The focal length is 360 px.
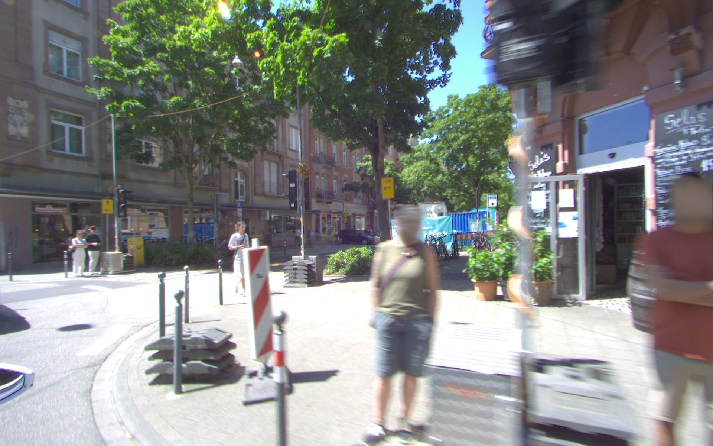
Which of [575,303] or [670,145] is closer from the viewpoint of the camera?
[670,145]

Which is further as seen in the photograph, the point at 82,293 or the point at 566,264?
the point at 82,293

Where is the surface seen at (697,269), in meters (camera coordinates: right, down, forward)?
(1.63, 0.18, 1.74)

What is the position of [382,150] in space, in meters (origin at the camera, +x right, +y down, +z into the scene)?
(0.90, -2.71, 12.95)

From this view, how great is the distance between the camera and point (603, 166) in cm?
587

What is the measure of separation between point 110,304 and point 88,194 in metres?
13.4

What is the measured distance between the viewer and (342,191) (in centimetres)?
4183

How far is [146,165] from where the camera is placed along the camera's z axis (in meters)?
21.2

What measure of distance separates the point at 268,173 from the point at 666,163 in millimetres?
28304

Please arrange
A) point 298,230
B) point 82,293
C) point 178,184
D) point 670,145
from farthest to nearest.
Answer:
point 298,230 > point 178,184 > point 82,293 > point 670,145

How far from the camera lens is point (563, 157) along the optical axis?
645 cm

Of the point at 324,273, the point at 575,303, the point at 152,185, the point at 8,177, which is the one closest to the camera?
the point at 575,303

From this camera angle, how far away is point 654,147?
4.83 meters

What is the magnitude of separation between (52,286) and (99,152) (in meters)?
10.8

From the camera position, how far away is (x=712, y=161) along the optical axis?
14.2ft

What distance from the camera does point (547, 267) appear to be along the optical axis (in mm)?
6380

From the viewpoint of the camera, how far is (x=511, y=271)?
654 centimetres

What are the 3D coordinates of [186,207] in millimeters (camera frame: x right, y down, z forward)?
(-10778, -1342, 23083)

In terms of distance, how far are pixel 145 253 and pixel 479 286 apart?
49.9ft

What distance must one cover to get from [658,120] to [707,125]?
0.53m

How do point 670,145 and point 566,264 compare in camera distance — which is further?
point 566,264

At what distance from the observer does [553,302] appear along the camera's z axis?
6201 millimetres

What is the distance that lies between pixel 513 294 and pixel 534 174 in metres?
2.19
